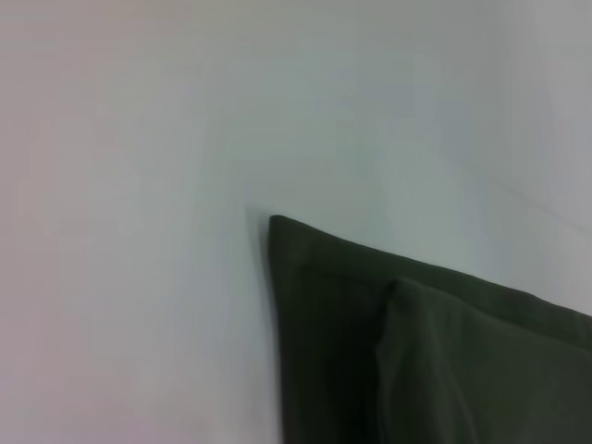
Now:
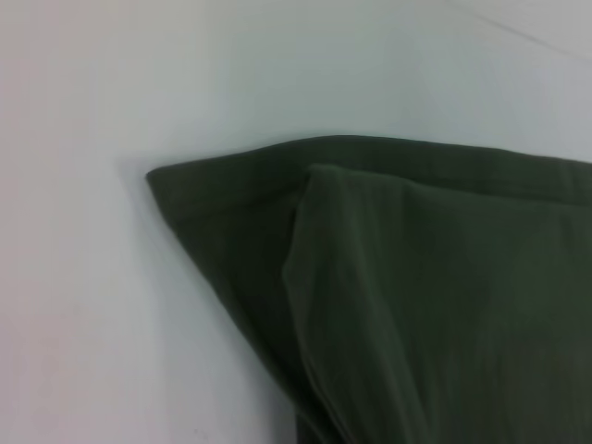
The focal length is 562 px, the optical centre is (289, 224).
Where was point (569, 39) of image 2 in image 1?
[579, 214]
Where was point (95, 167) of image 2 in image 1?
[233, 263]
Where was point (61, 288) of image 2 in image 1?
[203, 354]
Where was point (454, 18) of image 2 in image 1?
[490, 185]
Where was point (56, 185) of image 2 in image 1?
[206, 272]
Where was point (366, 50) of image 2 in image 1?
[425, 201]
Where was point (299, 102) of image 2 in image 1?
[376, 234]
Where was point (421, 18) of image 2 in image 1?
[465, 182]
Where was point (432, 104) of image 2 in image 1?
[474, 252]
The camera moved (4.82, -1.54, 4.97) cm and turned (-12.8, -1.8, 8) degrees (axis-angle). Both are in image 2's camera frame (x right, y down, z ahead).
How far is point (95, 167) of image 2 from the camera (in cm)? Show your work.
Same point in image 1: (233, 263)
Lens distortion: small
Corrected for the turn = (233, 263) rotated by (12.8, 1.8, -8) degrees = (248, 143)
Parallax in x = 248 - 95 = 153 px
Pixels from centre = 248 - 289 = -41 px
Depth = (focal length × move right - pixels from centre × move ahead) / parallax = (562 × 4.82 - (-41) × 4.97) / 153 = (2708.84 - (-203.77)) / 153 = 2912.61 / 153 = 19.0 cm
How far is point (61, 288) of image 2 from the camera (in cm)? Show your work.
Same point in image 1: (203, 354)
Lens distortion: small
Corrected for the turn = (203, 354) rotated by (12.8, 1.8, -8) degrees = (233, 235)
Parallax in x = 233 - 61 = 172 px
Pixels from centre = 233 - 289 = -56 px
Depth = (focal length × move right - pixels from centre × move ahead) / parallax = (562 × 4.82 - (-56) × 4.97) / 172 = (2708.84 - (-278.32)) / 172 = 2987.16 / 172 = 17.4 cm
